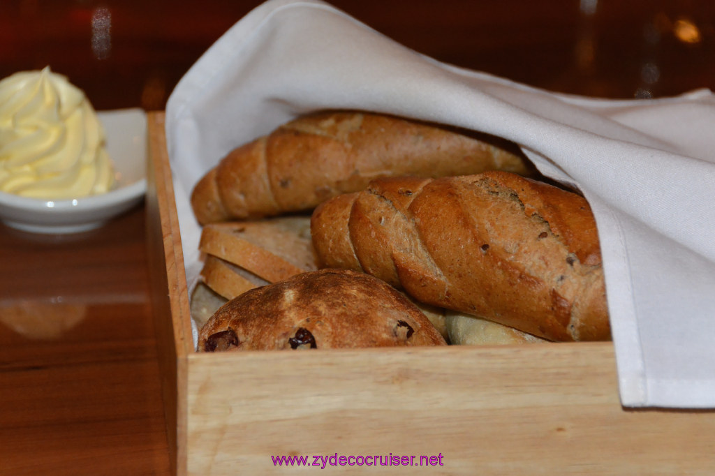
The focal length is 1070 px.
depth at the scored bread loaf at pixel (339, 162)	41 cm.
